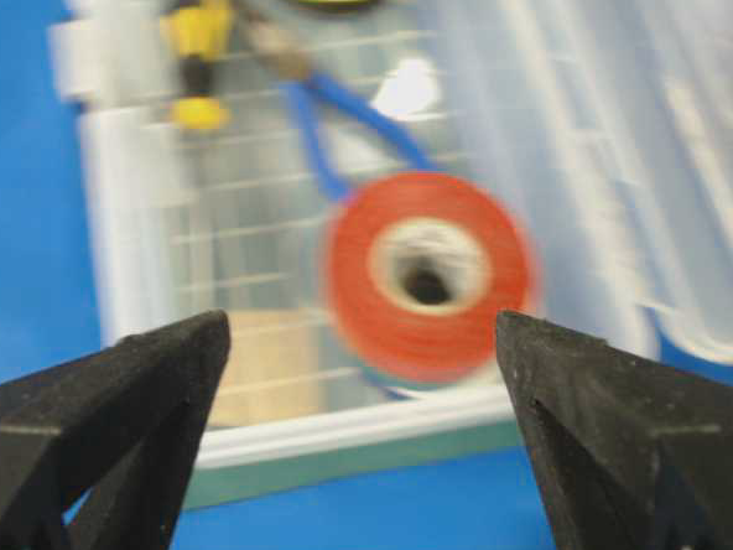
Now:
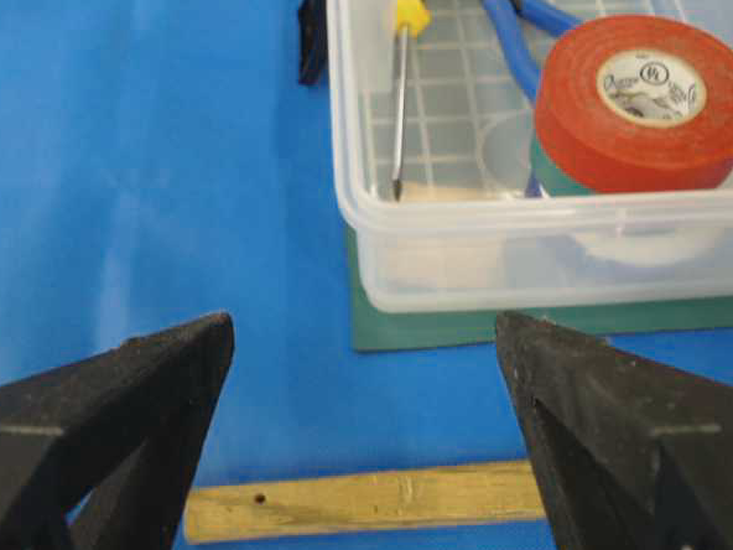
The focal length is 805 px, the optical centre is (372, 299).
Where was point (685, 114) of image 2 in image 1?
[466, 292]
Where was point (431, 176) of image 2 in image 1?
[237, 304]
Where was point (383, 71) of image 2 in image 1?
[177, 185]
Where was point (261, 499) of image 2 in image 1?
out of view
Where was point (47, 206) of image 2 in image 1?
out of view
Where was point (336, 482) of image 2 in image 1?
out of view
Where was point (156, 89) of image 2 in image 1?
out of view
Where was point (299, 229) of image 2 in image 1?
hidden
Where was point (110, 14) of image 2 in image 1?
out of view
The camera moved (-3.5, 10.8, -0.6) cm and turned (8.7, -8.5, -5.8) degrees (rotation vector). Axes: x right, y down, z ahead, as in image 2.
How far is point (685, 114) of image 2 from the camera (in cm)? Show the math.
In image 1: (466, 292)
Lens distortion: small
With the camera's turn undone = (466, 292) rotated by (-8.7, 8.5, 5.8) degrees = (586, 433)
Parallax in y = 433 − 114 = 319 px
Pixels from centre = 433 − 299 = 134 px
Depth = (focal length × move down − pixels from centre × move ahead) ÷ parallax = (805 × 10.8 − 134 × (-0.6)) ÷ 319 = (8694 − (-80.4)) ÷ 319 = 8774.4 ÷ 319 = 27.5 cm
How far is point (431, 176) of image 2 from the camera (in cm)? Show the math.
In image 1: (237, 304)
Lens distortion: small
With the camera's turn undone = (237, 304) rotated by (-8.7, 8.5, 5.8) degrees = (351, 419)
Parallax in y = 419 − 176 = 243 px
Pixels from centre = 419 − 299 = 120 px
Depth = (focal length × move down − pixels from centre × move ahead) ÷ parallax = (805 × 10.8 − 120 × (-0.6)) ÷ 243 = (8694 − (-72)) ÷ 243 = 8766 ÷ 243 = 36.1 cm
